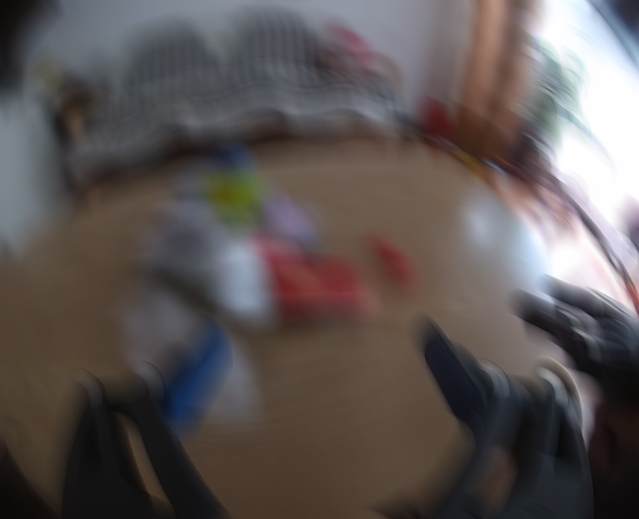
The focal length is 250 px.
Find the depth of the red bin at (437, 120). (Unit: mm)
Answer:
Maybe 1848mm.
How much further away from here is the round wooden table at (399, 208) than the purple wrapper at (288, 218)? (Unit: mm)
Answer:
119mm.
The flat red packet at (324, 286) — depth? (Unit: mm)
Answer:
Roughly 222mm.
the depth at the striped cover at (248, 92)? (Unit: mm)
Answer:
818mm, roughly.
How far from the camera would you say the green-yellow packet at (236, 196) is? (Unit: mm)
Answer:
277mm or so.
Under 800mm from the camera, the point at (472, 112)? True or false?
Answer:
false
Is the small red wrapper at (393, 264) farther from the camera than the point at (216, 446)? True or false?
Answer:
true
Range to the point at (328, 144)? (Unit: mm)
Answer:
Looks like 1542mm.
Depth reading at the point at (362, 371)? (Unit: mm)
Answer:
About 198mm.
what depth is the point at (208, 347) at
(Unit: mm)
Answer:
Around 90mm.
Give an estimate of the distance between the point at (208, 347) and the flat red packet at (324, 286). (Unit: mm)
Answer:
Estimated: 142mm.
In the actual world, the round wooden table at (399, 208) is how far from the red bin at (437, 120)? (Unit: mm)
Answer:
It's about 2153mm.
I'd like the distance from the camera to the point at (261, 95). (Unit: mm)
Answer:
The point at (261, 95) sits about 829mm away.
